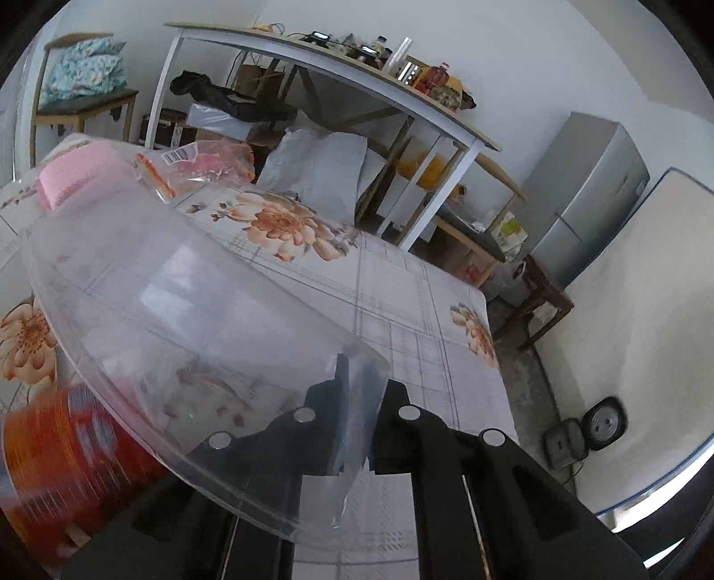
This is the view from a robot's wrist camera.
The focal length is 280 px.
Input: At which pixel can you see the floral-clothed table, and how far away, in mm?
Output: 402,304, 279mm
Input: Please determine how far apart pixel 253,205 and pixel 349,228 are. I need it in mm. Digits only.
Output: 122
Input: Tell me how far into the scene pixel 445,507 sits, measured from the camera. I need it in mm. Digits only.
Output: 43
